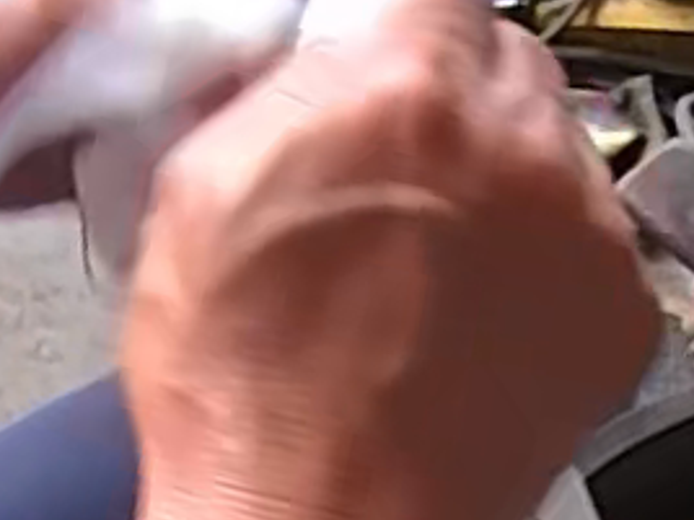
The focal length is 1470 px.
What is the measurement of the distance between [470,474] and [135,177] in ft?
0.461

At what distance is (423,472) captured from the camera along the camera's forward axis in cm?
24.5

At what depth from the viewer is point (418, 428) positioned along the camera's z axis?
0.803 ft

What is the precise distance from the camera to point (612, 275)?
258 mm

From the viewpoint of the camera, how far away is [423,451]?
245 mm

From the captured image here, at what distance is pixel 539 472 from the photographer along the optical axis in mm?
256

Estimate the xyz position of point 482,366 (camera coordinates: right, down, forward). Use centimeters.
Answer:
(2.3, 1.8, 24.8)

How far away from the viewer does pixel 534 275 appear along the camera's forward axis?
0.248m

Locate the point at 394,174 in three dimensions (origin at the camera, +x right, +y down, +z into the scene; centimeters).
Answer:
(0.8, -1.4, 23.9)

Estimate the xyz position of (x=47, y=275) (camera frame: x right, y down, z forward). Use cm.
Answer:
(-20.9, 1.0, 103.5)

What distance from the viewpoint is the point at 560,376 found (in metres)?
0.255

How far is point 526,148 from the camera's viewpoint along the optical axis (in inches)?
9.73

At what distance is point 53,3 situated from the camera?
33.7 cm

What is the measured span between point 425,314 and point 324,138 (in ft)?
0.109
